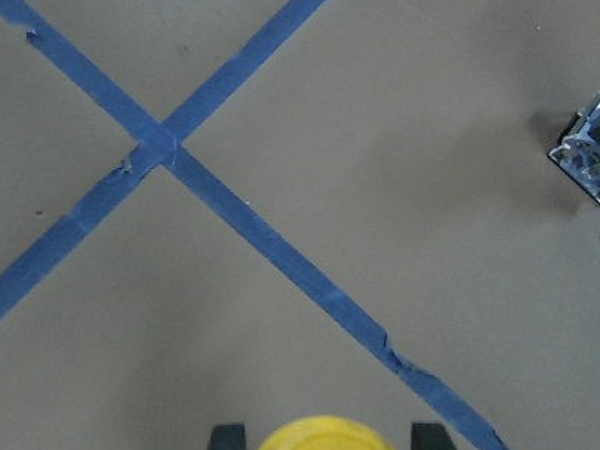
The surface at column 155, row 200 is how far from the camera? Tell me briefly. Somewhere near 23.2 centimeters.
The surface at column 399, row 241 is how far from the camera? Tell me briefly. Somewhere near 25.5 centimeters.
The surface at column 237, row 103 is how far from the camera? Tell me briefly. Somewhere near 25.0 centimeters.
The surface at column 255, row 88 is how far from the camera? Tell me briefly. Somewhere near 25.3 centimeters.
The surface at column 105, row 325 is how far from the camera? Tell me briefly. Somewhere near 21.7 centimeters.
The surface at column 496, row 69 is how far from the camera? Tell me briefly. Somewhere near 28.7 centimeters.
